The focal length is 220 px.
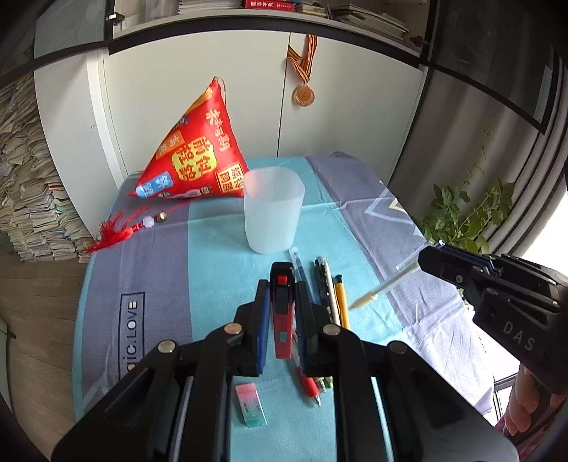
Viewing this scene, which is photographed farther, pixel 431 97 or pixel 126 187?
pixel 431 97

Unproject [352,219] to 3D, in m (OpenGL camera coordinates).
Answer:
(0.114, 0.021, -0.358)

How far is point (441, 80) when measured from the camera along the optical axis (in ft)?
1.708

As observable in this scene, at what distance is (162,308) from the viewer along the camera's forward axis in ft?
0.722

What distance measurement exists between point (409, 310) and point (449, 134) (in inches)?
28.39

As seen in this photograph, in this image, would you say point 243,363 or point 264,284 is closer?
point 243,363

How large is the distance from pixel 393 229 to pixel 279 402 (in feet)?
1.063

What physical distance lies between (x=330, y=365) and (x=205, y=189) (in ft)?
1.019

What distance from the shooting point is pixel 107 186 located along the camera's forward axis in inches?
19.89

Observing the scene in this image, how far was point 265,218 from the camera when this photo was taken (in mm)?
245

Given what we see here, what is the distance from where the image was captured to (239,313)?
92 mm

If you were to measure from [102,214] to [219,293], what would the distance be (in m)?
0.666

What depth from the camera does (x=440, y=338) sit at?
21.7 centimetres

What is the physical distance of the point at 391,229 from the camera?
0.354 m

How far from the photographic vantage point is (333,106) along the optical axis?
598 millimetres

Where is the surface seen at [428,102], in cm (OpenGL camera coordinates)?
(57.8, 52.1, -62.3)

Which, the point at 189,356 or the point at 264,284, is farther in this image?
the point at 264,284

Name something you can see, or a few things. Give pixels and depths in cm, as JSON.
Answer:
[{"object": "blue-and-grey tablecloth", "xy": [185, 248], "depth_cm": 28.3}, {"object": "red utility knife", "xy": [283, 309], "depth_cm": 11.5}, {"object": "frosted plastic cup", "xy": [273, 210], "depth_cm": 23.5}]
